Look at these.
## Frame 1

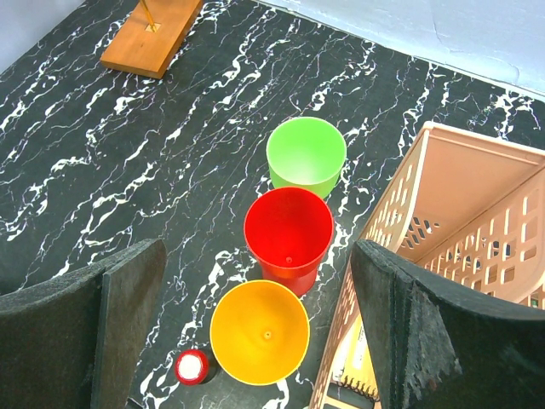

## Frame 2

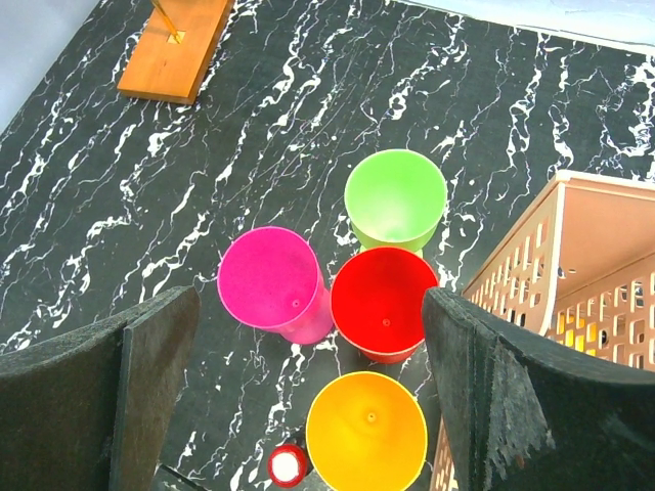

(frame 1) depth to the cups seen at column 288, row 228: 0.39 m.
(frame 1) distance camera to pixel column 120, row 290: 0.11 m.
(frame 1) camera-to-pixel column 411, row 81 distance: 0.59 m.
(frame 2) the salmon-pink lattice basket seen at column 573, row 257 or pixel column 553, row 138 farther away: Pixel column 553, row 138.
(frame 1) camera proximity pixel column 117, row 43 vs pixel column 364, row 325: Pixel column 364, row 325.
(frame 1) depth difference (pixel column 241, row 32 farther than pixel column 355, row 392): 0.26 m.
